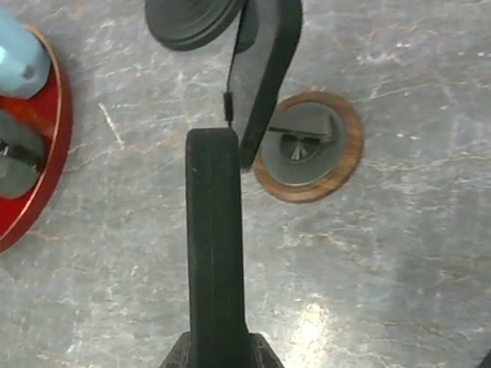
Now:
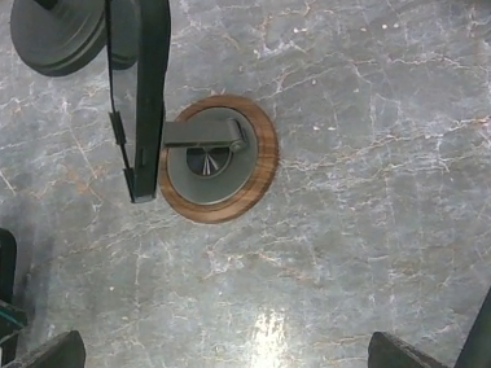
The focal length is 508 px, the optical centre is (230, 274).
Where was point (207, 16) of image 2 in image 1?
[322, 18]
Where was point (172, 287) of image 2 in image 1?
[247, 251]
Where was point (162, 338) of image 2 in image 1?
hidden
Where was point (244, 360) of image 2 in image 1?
[297, 325]
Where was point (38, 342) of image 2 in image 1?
[120, 278]
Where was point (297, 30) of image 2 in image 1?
[400, 44]
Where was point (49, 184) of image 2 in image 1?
[154, 144]
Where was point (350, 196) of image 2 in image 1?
[418, 200]
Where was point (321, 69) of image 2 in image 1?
[415, 83]
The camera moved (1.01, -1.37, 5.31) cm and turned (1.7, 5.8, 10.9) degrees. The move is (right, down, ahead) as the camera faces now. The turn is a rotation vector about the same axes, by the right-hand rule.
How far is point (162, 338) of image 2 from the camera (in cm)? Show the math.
Same point in image 1: hidden, so can't triangulate
Depth ≈ 36.7 cm
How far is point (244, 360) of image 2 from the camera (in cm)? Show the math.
Same point in image 1: (297, 325)
Lens distortion: small
Without the rotation = (297, 325) rotated by (-1.7, -5.8, -10.9) degrees = (255, 331)
Shift in y = 331 - 360 = -29 px
Pixels from centre = 331 - 274 = 57 px
Depth = (focal length × move down - pixels from centre × move ahead) / shift = (508 × (-1.37) - 57 × 5.31) / (-29) = (-695.96 - 302.67) / (-29) = -998.63 / (-29) = 34.4 cm
